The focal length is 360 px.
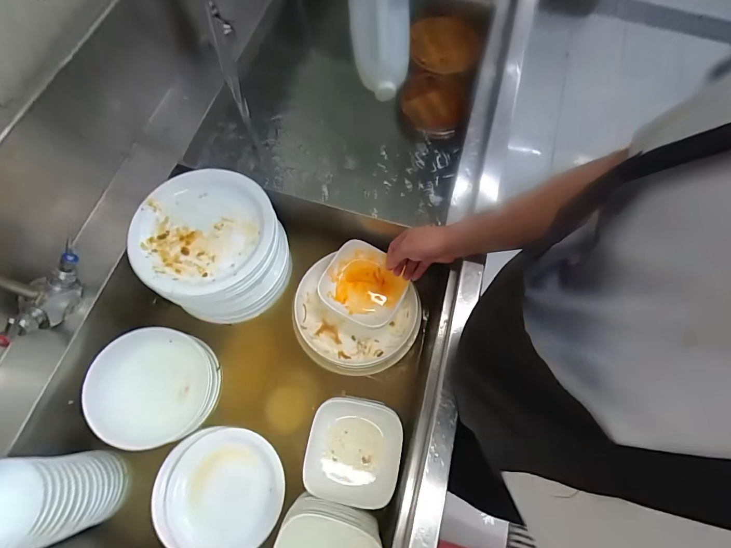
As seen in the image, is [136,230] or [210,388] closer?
[136,230]

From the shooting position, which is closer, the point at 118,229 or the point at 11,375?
the point at 11,375

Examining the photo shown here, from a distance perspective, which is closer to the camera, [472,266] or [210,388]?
[472,266]

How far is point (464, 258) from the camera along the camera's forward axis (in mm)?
576

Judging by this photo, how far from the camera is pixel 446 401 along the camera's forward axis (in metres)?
0.49

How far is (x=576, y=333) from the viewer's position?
0.757 ft

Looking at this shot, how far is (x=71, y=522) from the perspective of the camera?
1.597 ft

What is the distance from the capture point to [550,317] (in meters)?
0.27

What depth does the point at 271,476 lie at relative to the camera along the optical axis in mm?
608

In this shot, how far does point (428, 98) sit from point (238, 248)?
55.5cm

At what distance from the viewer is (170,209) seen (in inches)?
24.15

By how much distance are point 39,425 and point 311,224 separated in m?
0.54

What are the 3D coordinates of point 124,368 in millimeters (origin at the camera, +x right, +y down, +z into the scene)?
(-399, 156, 593)

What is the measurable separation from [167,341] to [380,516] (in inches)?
17.96

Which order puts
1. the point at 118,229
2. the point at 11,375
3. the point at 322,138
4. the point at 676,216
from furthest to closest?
the point at 322,138 > the point at 118,229 > the point at 11,375 > the point at 676,216

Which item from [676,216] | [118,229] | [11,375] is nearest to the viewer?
[676,216]

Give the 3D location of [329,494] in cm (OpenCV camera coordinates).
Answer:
(-5.6, 34.7, 56.4)

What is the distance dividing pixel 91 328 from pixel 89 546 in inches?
12.96

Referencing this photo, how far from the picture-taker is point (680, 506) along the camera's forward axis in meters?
0.14

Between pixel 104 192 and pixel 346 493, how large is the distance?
2.186ft

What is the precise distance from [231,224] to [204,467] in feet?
1.36

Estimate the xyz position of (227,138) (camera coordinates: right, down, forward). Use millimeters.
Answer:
(-283, -277, 733)

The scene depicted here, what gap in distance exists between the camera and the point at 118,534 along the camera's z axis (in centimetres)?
56.8
